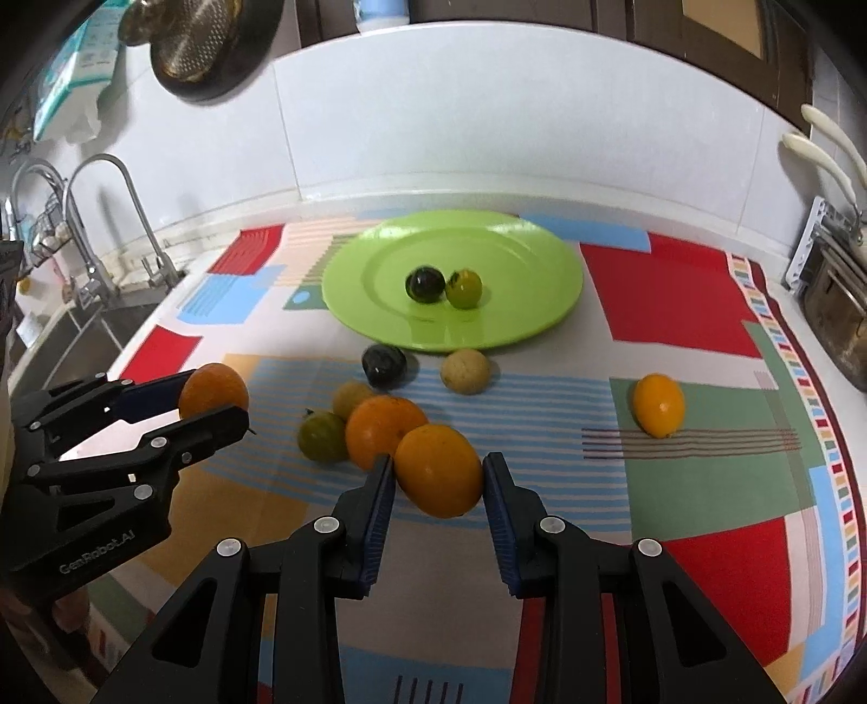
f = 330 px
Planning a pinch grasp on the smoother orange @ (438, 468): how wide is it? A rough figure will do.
0.03 meters
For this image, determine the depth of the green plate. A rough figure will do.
0.27 meters
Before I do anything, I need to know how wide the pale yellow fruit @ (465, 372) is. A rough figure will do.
0.03 meters
